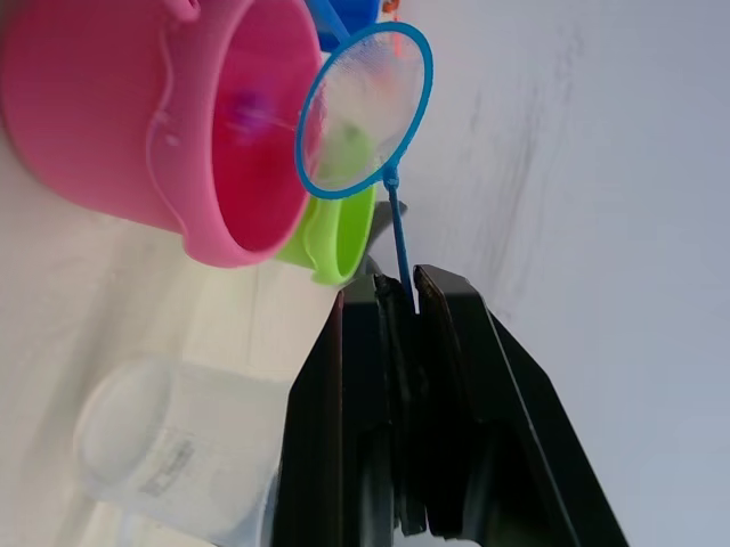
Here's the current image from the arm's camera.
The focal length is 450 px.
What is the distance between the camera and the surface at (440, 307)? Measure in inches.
approximately 2.8 in

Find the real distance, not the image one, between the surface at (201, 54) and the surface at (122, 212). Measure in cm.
approximately 8.3 cm

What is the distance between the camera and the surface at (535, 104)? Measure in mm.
approximately 681 mm

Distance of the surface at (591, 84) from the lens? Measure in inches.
approximately 25.4 in

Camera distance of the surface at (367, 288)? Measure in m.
approximately 0.080 m

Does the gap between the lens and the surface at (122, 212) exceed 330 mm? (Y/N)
N

